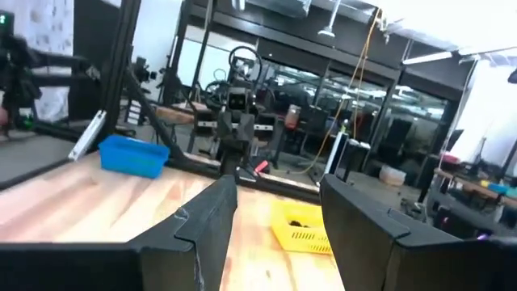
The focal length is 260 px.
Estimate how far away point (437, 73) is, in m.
4.38
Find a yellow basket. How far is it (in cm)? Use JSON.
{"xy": [300, 238], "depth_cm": 49.4}
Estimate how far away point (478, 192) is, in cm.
317.5
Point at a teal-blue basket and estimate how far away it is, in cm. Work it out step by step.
Location: (133, 157)
Endpoints: (100, 150), (164, 162)
Size in the image = sqrt((164 - 100)^2 + (162 - 150)^2) = 65 px
True size: about 14.2 cm
Depth = focal length * true size / size in the image = 260 * 14.2 / 65 = 56.8 cm
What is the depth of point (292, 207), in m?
0.59
